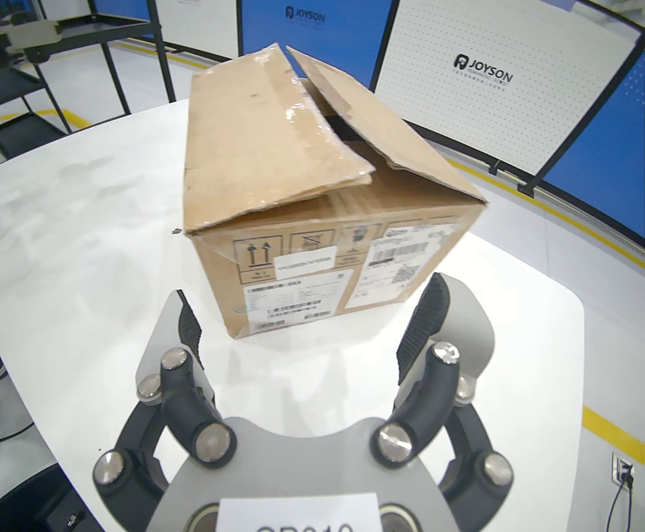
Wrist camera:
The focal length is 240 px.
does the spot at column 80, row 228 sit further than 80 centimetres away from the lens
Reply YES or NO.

NO.

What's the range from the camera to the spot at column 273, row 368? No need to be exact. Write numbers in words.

Twenty-six centimetres.

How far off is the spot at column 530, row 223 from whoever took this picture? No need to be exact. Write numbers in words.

One hundred fifty-seven centimetres.

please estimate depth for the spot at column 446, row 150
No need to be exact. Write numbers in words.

Two hundred two centimetres.

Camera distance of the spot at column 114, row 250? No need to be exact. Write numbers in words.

Thirty-three centimetres.

